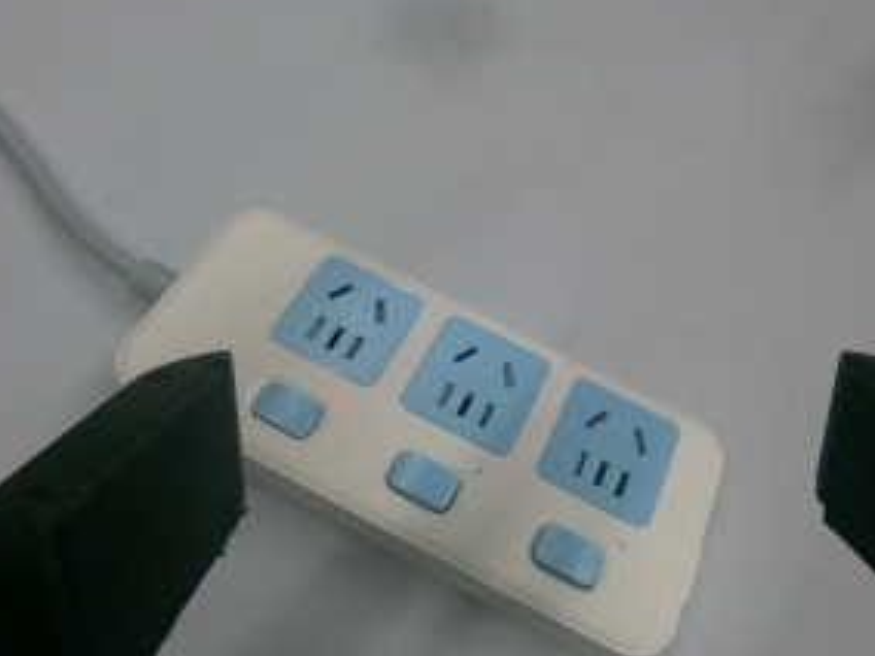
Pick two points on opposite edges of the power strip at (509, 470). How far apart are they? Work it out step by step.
Physical size ≈ 16.5 cm
Edge pixels: (164, 298), (697, 565)
Size in the image = √((697 − 164)² + (565 − 298)²) = 596 px
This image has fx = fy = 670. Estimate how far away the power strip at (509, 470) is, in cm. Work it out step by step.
Distance = focal length × physical size / size in the image = 670 × 16.5 / 596 = 18.5 cm
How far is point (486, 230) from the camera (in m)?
0.26
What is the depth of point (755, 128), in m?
0.30
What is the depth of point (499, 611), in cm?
19.3
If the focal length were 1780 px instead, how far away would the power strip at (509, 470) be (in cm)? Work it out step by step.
Distance = focal length × physical size / size in the image = 1780 × 16.5 / 596 = 49.3 cm
